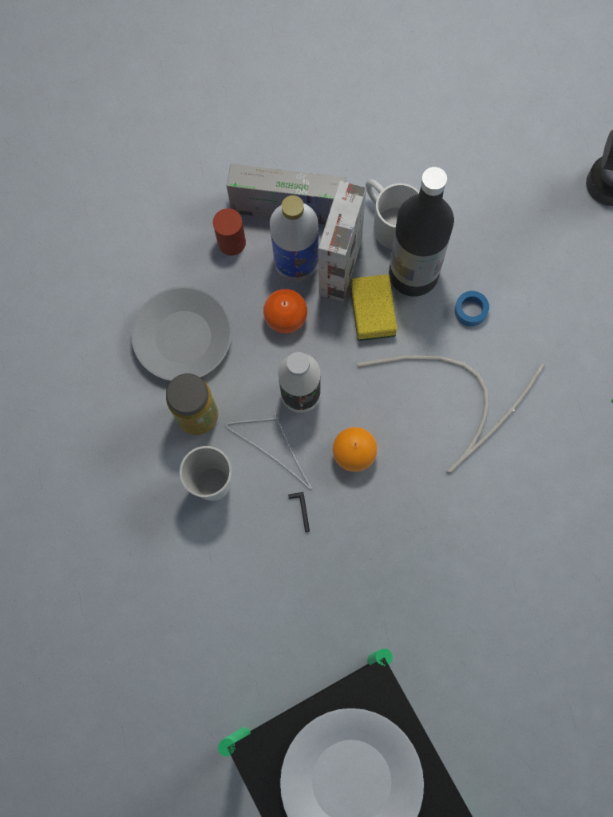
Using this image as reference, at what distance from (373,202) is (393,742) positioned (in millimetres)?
805

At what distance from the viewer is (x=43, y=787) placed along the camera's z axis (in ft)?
4.402

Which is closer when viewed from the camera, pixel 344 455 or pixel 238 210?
pixel 344 455

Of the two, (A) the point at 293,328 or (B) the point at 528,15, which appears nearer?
(A) the point at 293,328

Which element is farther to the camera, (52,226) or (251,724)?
(52,226)

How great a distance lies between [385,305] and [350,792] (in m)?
0.689

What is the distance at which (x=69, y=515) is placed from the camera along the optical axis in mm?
1435

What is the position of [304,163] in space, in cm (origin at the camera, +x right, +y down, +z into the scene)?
(-0.3, -38.4, 157.2)

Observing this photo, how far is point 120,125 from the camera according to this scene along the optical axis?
159.5 centimetres

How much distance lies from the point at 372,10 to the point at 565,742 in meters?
1.162

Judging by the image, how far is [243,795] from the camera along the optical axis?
1335 mm

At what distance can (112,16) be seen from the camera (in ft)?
5.402

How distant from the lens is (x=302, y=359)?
1.330m

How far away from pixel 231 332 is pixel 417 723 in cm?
63.2

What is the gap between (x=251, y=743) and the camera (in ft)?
3.665

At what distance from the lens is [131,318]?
1.511 m

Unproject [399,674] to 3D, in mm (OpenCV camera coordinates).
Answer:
(127, 364, 1371)
